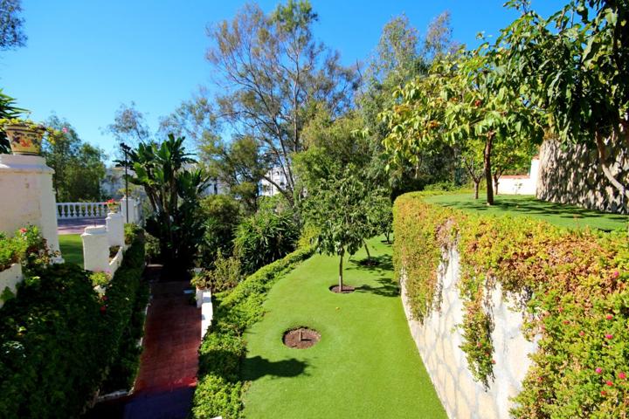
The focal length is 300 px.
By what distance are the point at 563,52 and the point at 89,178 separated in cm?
2791

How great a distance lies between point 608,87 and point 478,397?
3.63 meters

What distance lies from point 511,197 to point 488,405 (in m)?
6.82

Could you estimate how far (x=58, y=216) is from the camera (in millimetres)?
16078

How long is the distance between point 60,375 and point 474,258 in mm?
5159

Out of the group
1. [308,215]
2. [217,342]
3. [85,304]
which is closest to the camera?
[85,304]

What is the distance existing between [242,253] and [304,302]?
17.0 feet

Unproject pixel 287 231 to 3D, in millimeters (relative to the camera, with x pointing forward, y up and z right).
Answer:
(14133, -1053, -1260)

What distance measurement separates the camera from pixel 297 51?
74.6ft

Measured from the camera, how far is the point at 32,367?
326cm

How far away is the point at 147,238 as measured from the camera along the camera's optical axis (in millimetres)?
14781

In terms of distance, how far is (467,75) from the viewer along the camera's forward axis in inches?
197

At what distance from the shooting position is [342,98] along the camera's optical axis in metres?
26.3

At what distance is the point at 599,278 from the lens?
1.83 m

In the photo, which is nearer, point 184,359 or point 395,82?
point 184,359

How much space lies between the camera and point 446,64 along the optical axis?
539 cm

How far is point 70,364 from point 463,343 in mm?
5119

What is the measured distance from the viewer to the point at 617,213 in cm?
464

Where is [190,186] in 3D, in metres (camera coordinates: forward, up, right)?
(13.57, 1.05, -5.61)

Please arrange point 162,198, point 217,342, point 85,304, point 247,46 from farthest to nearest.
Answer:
point 247,46 > point 162,198 > point 217,342 > point 85,304

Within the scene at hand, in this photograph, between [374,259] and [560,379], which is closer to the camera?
[560,379]

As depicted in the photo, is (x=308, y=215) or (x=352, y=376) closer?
(x=352, y=376)

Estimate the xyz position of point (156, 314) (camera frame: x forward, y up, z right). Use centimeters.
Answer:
(905, -319, -478)
